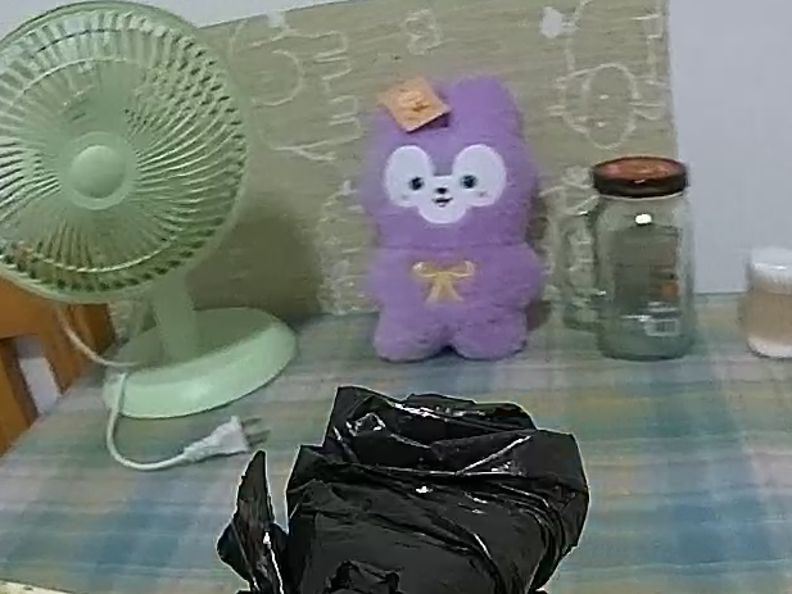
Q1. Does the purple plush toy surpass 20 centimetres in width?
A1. no

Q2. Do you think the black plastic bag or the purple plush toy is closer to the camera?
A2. the black plastic bag

